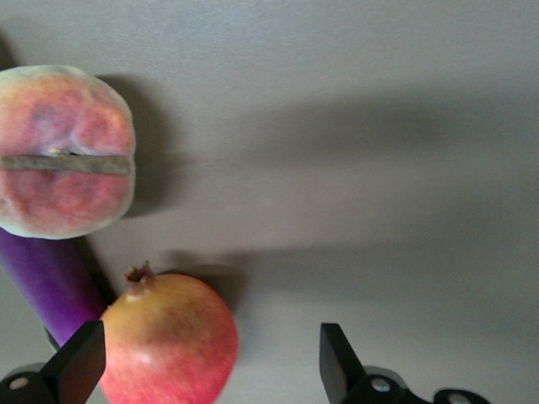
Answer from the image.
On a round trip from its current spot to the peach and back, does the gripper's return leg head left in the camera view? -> no
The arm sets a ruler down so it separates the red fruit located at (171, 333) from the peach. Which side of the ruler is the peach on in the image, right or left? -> left
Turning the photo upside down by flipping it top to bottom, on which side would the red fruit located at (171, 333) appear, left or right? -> left
